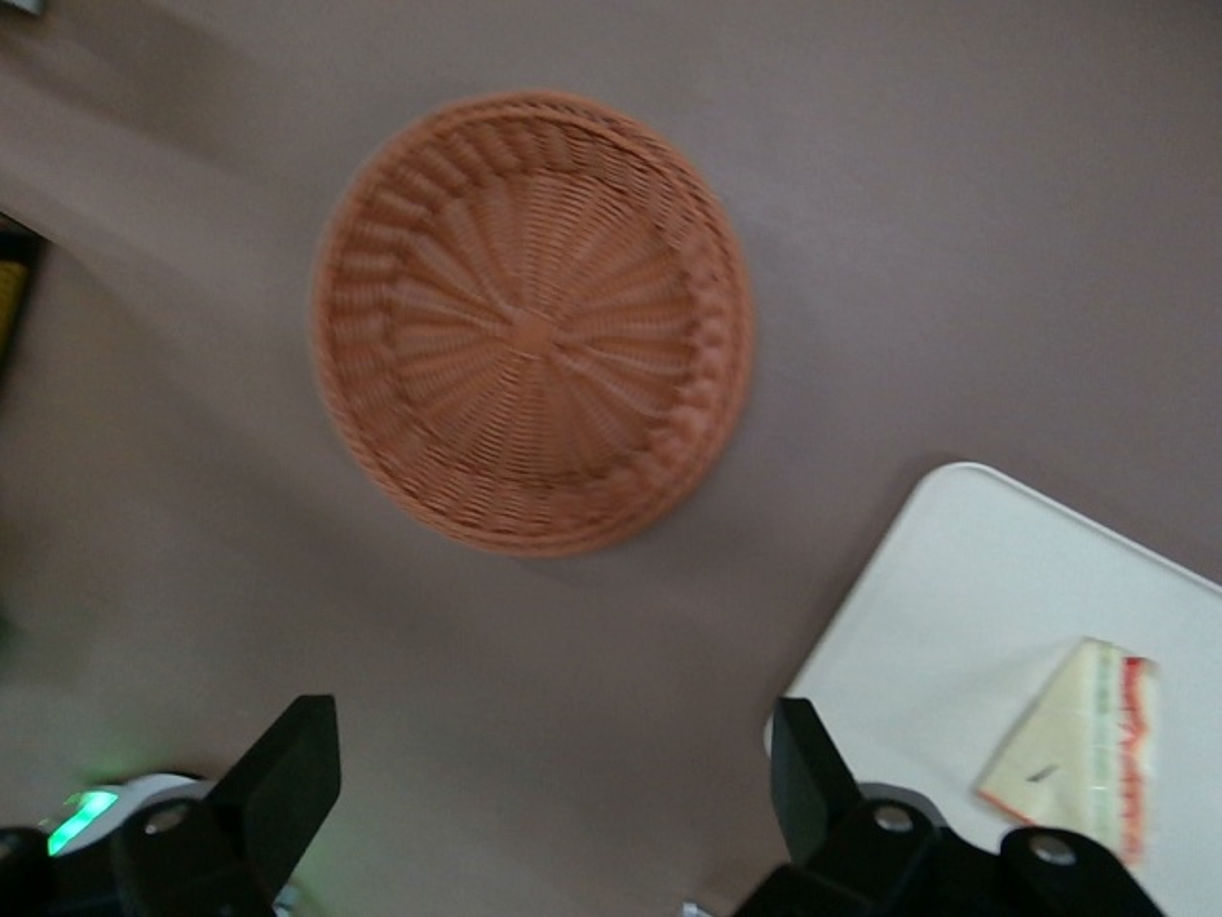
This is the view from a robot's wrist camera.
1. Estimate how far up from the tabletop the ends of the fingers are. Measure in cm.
37.4 cm
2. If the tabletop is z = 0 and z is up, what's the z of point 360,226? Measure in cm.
4.7 cm
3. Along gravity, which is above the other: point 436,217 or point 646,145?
point 646,145
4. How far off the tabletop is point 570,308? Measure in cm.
1.5 cm
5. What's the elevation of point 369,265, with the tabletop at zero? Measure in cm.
3.2 cm
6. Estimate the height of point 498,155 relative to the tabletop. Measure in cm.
3.0 cm
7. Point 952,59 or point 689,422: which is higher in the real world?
point 689,422
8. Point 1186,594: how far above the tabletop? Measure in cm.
0.0 cm
